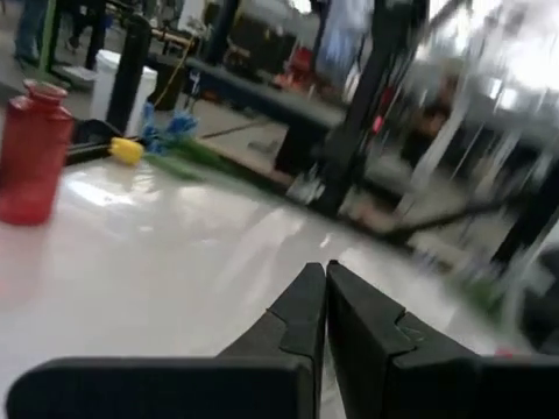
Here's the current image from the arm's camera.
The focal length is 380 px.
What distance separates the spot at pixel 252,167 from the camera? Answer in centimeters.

82.4 centimetres.

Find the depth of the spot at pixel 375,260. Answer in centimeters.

66.6 centimetres.

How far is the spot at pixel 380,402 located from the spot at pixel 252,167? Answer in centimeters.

77.7 centimetres.

